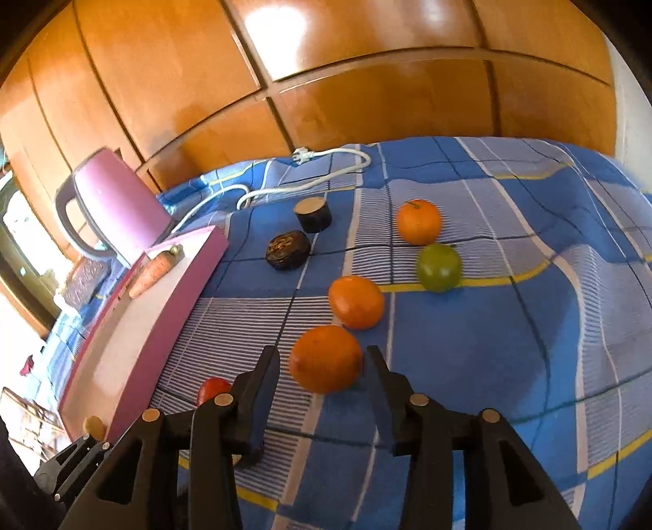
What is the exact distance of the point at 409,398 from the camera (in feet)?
0.251

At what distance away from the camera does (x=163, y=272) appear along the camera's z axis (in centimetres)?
30.0

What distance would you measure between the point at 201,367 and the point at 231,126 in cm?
44.5

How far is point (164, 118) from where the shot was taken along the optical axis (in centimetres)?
38.1

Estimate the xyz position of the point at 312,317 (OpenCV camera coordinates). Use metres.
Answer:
(-0.006, 0.024, 0.186)

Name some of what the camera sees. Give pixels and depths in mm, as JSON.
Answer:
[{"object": "green fruit", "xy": [439, 267], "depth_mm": 149}]

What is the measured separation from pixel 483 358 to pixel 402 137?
40.0 centimetres

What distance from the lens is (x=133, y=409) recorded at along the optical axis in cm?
14.6

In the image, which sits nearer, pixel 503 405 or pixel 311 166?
pixel 503 405

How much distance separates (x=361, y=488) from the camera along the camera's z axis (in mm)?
93

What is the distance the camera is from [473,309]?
0.144 m

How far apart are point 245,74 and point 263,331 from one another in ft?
1.441

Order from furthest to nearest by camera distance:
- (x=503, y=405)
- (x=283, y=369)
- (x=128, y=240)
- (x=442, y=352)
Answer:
(x=128, y=240), (x=283, y=369), (x=442, y=352), (x=503, y=405)

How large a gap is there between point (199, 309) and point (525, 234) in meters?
0.321

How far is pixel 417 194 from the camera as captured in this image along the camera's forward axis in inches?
9.74

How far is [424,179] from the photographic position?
263 mm

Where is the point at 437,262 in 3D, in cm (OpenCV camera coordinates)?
(7.6, -1.5, 15.1)

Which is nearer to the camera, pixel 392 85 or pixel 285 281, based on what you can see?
pixel 285 281
